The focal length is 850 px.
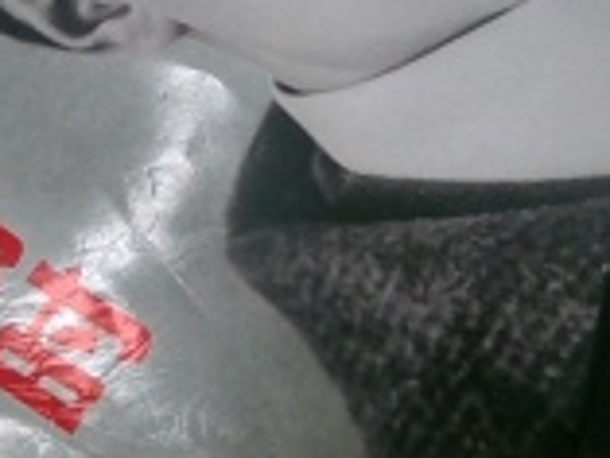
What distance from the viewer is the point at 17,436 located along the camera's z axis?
0.299ft

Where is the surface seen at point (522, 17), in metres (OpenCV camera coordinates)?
(0.032, -0.033, 0.144)

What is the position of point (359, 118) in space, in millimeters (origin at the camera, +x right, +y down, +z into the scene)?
(7, -16, 125)

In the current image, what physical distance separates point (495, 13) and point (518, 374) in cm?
6.3

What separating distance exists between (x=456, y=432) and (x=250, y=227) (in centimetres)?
3.5

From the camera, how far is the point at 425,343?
111 mm

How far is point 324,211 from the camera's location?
4.58 inches

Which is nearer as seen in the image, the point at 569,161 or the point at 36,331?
the point at 36,331

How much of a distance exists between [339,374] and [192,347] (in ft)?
0.060

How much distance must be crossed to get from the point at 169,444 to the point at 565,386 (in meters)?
0.045

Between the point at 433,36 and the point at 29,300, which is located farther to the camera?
the point at 433,36

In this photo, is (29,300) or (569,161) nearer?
(29,300)

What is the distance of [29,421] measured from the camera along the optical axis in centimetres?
9.2

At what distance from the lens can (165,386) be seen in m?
0.099

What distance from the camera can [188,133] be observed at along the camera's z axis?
0.116m

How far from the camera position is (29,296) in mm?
99

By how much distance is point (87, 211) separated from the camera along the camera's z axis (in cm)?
10.7

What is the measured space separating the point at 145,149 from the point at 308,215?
24mm

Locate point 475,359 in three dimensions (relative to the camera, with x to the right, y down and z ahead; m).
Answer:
(0.020, 0.016, 0.110)

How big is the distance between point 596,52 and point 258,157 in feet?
0.192

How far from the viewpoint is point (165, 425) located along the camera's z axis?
0.318 ft
